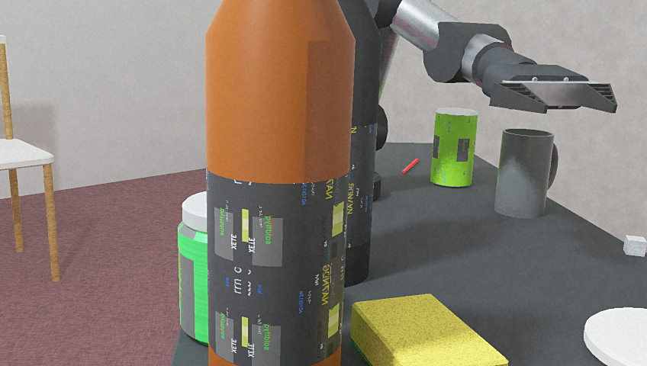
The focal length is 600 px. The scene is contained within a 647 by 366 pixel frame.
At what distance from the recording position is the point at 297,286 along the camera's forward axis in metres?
0.349

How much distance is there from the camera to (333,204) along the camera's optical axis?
352 mm

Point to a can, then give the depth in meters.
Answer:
[453, 147], 0.945 meters

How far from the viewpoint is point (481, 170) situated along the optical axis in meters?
1.103

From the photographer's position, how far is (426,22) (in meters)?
0.726

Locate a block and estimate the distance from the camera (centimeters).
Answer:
(635,245), 69.0 centimeters

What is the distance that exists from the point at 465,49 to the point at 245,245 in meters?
0.445

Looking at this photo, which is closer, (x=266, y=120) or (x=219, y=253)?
(x=266, y=120)

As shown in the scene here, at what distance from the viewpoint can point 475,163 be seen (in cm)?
116.0

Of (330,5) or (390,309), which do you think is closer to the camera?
(330,5)

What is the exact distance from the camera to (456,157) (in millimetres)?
948

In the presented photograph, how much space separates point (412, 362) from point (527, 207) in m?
0.492

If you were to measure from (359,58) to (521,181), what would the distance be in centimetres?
38.1

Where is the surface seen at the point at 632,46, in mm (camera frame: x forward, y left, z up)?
(2617, -1335, 589)

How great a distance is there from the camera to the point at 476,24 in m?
0.720

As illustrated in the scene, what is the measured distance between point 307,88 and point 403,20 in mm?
453

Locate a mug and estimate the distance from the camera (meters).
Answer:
[525,172], 0.805 meters

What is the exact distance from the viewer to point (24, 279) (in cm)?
218.4

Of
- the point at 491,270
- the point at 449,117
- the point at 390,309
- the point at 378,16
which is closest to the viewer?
the point at 390,309

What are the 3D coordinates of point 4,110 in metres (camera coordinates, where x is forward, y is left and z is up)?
(2.299, 1.210, 0.277)
